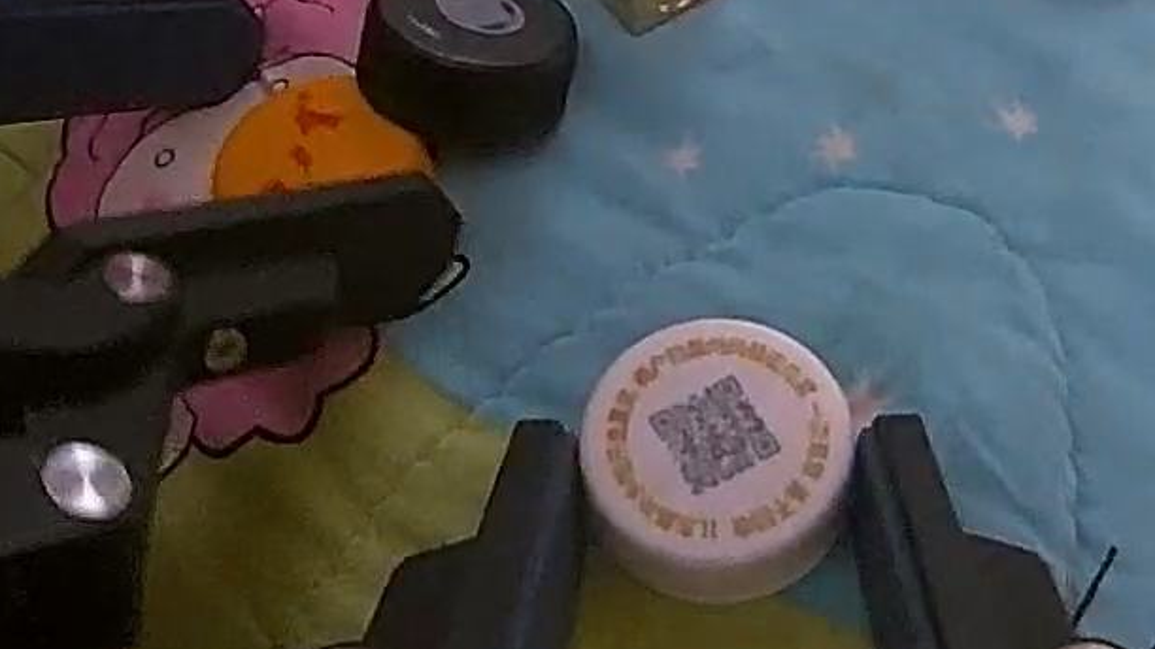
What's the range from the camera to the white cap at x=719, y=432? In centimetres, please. approx. 11.9 cm
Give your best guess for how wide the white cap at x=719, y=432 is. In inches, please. approx. 1.1 in
